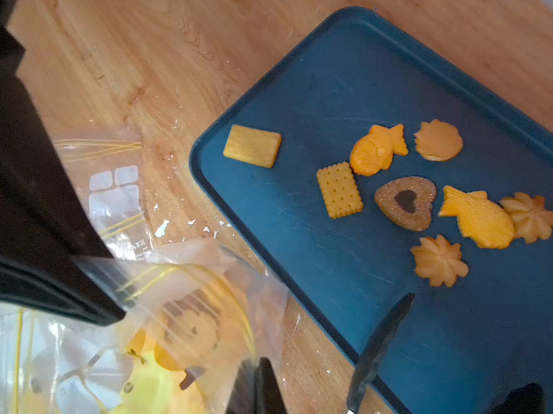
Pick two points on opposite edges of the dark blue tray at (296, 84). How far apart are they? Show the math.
Real span ≈ 27.7 cm
Edge pixels: (330, 340), (552, 134)
Span in the image = √((552 - 330)² + (340 - 134)²) = 303 px
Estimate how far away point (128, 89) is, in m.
0.346
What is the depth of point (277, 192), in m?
0.284
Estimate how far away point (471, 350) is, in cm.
23.1
